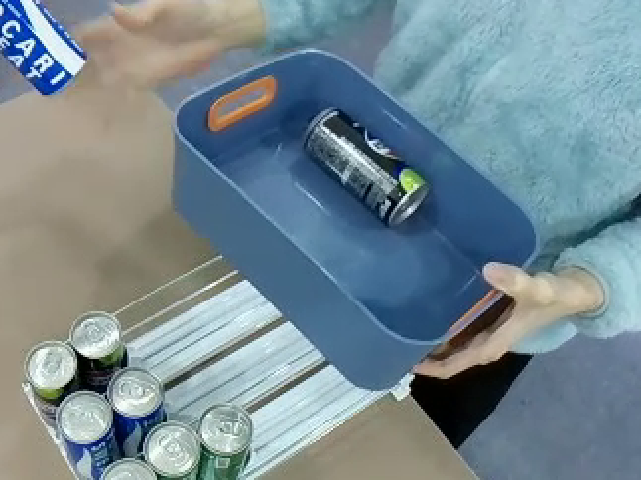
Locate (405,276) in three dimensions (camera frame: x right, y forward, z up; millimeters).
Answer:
(77, 643, -32)

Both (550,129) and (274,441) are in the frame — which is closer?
(550,129)

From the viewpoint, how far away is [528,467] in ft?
5.884

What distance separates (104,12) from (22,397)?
2.037 m

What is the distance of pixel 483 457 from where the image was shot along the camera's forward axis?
5.867 ft

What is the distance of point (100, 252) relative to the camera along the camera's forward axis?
0.870 m

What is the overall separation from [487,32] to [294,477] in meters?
0.509

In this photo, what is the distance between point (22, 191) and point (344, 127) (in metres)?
0.491

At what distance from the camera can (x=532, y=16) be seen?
63.1 centimetres

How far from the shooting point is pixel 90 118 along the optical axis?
3.264 ft

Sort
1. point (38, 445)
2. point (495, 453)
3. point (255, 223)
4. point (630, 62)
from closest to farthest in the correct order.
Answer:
point (255, 223) → point (630, 62) → point (38, 445) → point (495, 453)

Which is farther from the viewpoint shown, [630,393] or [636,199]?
[630,393]

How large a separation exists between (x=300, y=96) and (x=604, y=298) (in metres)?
0.334

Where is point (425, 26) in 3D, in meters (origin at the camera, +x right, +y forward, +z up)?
(0.109, 0.721, 0.225)

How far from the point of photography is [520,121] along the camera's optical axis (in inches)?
26.76

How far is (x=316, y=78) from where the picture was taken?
2.138 ft

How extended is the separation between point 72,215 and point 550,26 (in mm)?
621

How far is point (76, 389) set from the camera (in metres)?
0.662

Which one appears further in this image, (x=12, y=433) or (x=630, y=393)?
(x=630, y=393)

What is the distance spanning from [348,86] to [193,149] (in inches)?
6.66

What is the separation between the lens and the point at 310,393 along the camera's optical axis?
31.75 inches

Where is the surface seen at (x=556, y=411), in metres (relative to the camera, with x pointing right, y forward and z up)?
(0.674, 1.905, -0.472)

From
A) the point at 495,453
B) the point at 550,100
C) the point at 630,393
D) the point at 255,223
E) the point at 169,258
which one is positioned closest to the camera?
the point at 255,223
